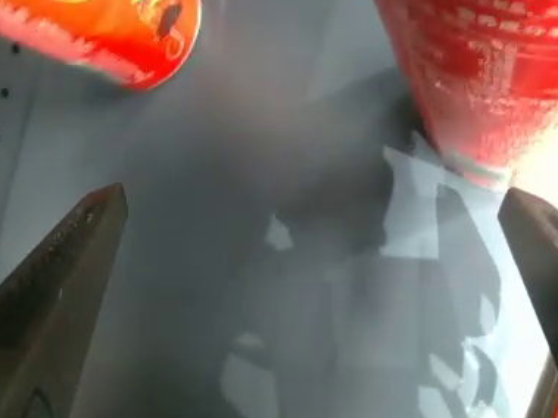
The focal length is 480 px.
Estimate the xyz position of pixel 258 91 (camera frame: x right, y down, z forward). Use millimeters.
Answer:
(-9, -53, 222)

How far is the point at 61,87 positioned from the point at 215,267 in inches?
5.42

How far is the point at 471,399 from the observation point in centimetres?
18.2

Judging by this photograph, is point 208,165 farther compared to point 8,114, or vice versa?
point 8,114

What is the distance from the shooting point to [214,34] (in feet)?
0.763

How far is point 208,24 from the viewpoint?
0.767ft

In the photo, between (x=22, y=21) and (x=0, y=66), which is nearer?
(x=22, y=21)

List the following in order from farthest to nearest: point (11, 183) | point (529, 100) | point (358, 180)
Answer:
point (11, 183), point (358, 180), point (529, 100)

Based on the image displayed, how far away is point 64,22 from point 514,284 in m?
0.193

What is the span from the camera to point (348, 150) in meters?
0.206

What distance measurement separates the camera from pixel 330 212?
0.207m

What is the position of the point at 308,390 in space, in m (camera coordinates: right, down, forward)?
(0.013, 0.079, 0.205)

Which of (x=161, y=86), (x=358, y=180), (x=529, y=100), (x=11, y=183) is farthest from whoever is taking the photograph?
(x=11, y=183)

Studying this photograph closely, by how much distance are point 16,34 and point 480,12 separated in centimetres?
17.6

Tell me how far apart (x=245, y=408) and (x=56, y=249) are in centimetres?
14.8

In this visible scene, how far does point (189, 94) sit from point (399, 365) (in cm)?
15.6

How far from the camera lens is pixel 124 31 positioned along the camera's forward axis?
7.79 inches

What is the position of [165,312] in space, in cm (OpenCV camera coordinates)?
(-5.5, 5.1, 23.5)

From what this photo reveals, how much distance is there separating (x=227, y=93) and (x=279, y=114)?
0.094 ft

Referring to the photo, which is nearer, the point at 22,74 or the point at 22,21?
the point at 22,21

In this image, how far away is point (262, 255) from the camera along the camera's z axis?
0.217 meters

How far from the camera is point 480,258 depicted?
0.603ft

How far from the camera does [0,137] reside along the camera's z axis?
26.7 cm
